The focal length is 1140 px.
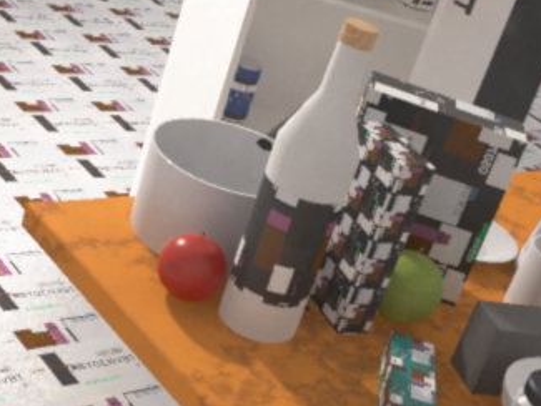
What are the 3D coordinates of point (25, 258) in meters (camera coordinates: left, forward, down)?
(0.473, 2.219, 0.108)

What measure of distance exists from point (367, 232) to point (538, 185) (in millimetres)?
658

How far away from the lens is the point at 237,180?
4.121ft

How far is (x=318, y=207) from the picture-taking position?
3.237 ft

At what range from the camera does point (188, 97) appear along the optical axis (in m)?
2.033

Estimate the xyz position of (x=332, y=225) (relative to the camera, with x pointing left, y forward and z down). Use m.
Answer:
(-0.055, 1.011, 0.020)

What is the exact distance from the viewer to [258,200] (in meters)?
1.012

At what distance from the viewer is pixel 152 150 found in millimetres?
1125

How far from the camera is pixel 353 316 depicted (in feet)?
3.596

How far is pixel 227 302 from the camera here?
1.053 m

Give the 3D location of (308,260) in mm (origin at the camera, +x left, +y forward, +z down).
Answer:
(-34, 1014, 51)

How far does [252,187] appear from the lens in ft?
4.108

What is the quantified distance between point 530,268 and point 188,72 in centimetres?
97.2

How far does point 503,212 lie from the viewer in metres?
1.513
